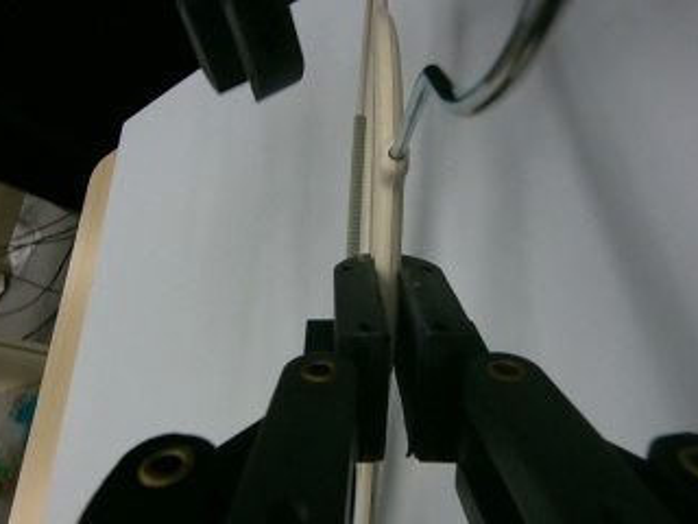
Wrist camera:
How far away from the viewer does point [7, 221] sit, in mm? Roughly 1438 mm.
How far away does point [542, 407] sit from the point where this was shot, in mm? Roughly 65 mm.
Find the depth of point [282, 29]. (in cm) Roughly 18 cm.
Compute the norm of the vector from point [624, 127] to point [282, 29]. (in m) Roughly 0.16 m.
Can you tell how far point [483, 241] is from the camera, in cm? Roughly 23 cm.
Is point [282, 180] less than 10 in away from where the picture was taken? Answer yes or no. No.
